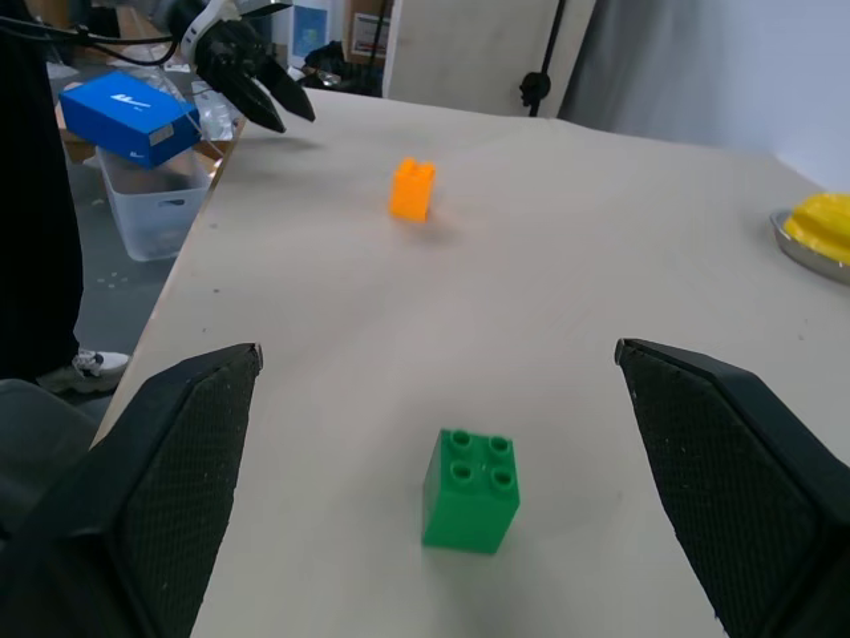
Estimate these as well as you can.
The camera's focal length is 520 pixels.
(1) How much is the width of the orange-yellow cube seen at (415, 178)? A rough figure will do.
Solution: about 3 cm
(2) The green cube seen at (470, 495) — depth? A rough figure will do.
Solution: about 20 cm
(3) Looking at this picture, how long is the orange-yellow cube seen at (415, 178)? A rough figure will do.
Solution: about 5 cm
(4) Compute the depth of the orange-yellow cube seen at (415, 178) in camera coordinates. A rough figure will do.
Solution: about 41 cm
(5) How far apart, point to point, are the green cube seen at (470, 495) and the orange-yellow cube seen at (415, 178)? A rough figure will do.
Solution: about 28 cm
